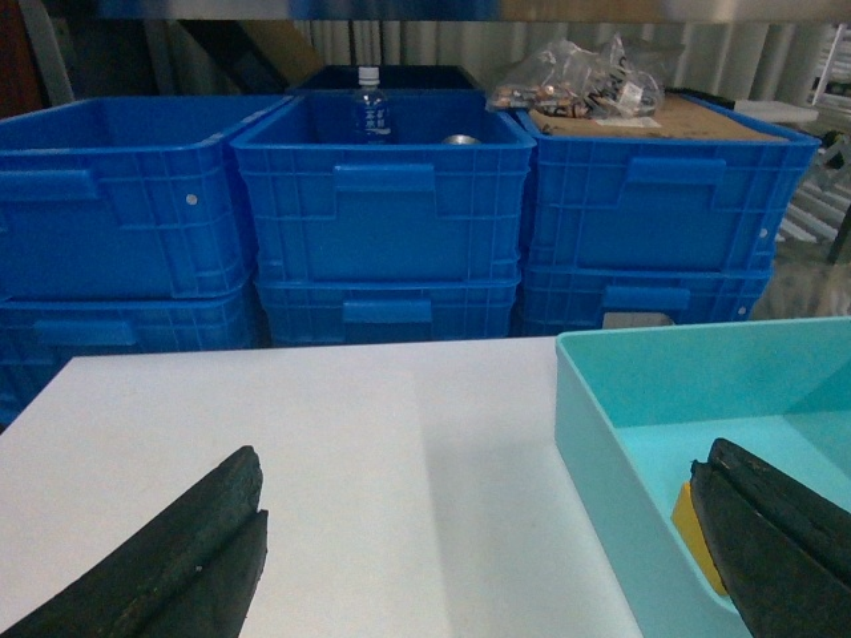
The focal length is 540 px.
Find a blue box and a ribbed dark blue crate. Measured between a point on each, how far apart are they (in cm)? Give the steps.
Blue box: pixel (367, 313), depth ≈ 62.7 cm
Ribbed dark blue crate: pixel (415, 209), depth ≈ 57.9 cm
Offset across the image ≈ 12.4 cm
Depth offset = 62.7 - 57.9 = 4.8 cm
Straight-line distance = √(offset across the image² + depth offset²) = √(12.4² + 4.8²) = 13.3 cm
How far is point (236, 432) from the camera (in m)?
0.48
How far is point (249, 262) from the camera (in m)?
0.62
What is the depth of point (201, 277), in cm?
56.7
